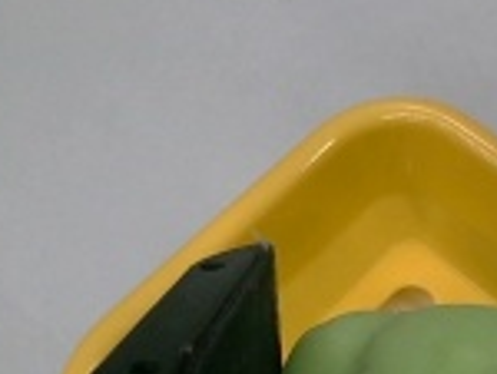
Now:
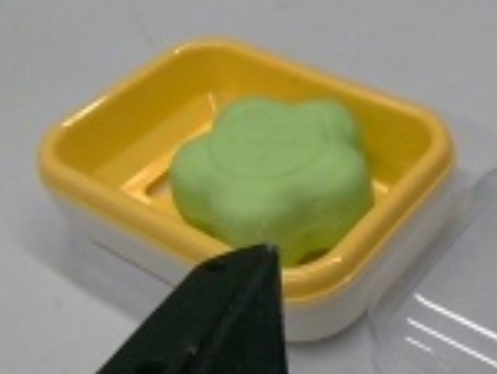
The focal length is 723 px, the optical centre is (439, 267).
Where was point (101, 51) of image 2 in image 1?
[204, 8]
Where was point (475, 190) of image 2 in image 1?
out of view
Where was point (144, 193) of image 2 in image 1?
out of view
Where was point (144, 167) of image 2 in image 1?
hidden
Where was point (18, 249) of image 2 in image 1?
out of view
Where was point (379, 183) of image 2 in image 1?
out of view
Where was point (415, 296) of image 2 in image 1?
out of view
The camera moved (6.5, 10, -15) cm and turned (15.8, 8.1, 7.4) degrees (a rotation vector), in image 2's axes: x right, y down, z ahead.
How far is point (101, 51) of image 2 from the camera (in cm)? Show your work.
In image 1: (204, 8)
Lens distortion: small
With the camera's turn undone = (204, 8) rotated by (-15.8, -8.1, -7.4) degrees = (81, 247)
Parallax in y = 247 - 51 = 196 px
Pixels from centre = 247 - 267 = -20 px
Depth = (focal length * move down - pixels from centre * move ahead) / parallax = (723 * 10 - (-20) * (-15)) / 196 = (7230 - 300) / 196 = 6930 / 196 = 35.4 cm
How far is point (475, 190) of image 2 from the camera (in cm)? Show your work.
In image 1: out of view, so can't triangulate
Estimated depth: about 27.5 cm
